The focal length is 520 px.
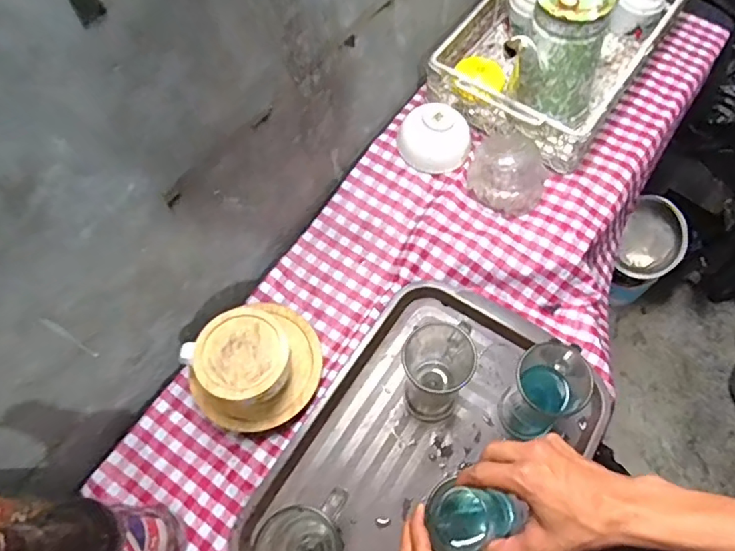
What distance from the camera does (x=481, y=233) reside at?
2.321ft

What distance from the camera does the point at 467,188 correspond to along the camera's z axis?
2.413 ft

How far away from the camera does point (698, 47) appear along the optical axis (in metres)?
0.820

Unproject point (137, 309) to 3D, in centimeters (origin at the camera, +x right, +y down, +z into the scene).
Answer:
(-23.6, 3.5, 55.9)

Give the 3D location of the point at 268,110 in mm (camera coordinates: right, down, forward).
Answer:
(-104, -175, 563)

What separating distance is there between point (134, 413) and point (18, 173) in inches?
14.85

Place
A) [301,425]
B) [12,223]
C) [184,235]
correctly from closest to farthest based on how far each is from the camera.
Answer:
[12,223], [184,235], [301,425]

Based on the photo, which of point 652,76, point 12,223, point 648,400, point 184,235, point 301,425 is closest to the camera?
point 12,223

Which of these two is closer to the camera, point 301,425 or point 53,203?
point 53,203

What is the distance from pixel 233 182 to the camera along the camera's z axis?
57.8 cm

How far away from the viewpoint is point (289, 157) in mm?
645

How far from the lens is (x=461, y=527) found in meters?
0.446

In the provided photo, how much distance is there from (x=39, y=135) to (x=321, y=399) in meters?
0.398

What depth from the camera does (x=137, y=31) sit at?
1.286 feet

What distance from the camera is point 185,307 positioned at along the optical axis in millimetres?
634

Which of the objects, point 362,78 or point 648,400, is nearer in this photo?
point 362,78

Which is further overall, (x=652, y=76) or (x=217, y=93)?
(x=652, y=76)

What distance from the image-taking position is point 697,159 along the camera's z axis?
3.572ft

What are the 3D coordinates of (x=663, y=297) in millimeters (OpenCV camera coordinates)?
(831, 63, 1413)

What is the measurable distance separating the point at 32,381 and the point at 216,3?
14.64 inches

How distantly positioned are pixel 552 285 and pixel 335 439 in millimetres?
347

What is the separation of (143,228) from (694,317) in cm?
141.9

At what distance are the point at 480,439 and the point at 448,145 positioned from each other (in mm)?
399
